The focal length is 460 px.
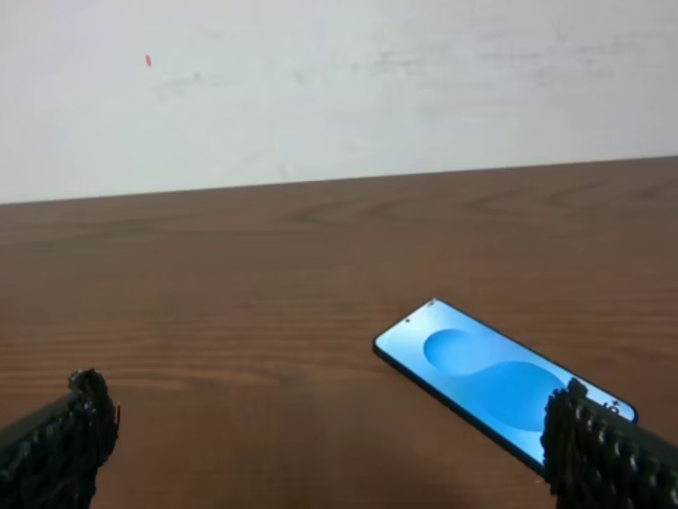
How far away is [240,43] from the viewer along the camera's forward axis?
52.5 centimetres

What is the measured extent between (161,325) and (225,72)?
12.67 inches

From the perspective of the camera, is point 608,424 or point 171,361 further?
point 171,361

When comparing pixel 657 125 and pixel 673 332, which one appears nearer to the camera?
pixel 673 332

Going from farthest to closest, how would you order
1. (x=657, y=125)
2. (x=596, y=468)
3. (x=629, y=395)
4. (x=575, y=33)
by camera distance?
(x=657, y=125)
(x=575, y=33)
(x=629, y=395)
(x=596, y=468)

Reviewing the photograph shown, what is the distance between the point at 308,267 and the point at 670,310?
297mm

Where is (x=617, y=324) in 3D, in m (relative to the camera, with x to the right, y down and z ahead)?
(0.209, 0.053, 0.347)

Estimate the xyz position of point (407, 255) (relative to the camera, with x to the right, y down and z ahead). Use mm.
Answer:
(66, 1, 445)

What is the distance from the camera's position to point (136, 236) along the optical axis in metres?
0.509

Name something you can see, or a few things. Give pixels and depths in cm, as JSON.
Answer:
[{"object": "wall", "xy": [366, 85], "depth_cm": 55.8}]

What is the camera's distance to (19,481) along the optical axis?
0.219 ft

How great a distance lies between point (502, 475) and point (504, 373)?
0.071 meters

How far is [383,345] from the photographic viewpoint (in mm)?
334

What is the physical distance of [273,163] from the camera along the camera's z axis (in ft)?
1.971

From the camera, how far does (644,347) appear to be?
326 millimetres

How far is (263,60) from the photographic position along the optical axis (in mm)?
537

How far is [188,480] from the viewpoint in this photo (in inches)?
10.17

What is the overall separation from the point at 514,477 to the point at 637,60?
534 millimetres
